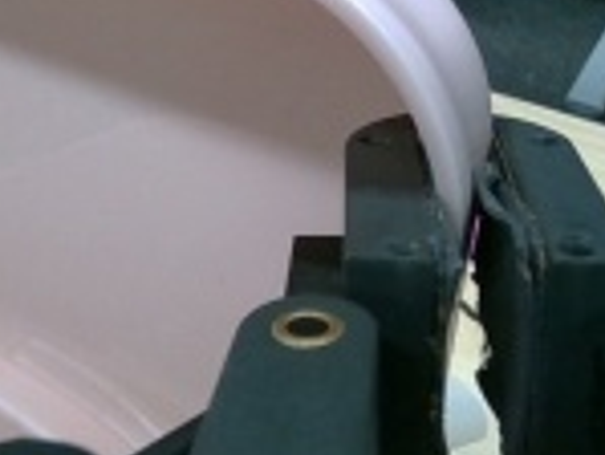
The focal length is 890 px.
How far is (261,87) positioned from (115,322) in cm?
7.7

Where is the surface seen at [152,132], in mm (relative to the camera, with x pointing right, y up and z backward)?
(-26, 17, -154)

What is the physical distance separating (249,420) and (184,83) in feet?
0.288

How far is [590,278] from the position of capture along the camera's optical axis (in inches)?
2.89

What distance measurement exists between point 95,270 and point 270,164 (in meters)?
0.060

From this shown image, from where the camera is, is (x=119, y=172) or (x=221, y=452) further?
(x=119, y=172)

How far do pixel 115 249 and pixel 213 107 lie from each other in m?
0.049

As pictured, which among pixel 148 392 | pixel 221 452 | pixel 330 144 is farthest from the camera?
pixel 148 392

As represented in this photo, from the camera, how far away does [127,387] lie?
0.193 m

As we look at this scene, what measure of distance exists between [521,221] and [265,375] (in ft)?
0.105

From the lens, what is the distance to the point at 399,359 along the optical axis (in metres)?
0.078

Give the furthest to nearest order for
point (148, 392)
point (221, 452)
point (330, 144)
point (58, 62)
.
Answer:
1. point (148, 392)
2. point (58, 62)
3. point (330, 144)
4. point (221, 452)

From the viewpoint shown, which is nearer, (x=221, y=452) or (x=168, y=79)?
(x=221, y=452)

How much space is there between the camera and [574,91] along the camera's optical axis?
1515mm

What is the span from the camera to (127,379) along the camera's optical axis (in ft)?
0.630

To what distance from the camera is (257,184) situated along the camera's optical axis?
14.2 cm

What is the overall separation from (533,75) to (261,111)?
1.550 meters

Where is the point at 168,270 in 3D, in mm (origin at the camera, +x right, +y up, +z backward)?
(-25, -8, -171)

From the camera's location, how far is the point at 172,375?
18.3 centimetres

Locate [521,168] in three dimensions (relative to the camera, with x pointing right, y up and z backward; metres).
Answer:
(0.023, 0.006, -0.091)

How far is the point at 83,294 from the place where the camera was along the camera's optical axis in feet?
0.616

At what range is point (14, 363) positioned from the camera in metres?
0.211

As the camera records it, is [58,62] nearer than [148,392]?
Yes
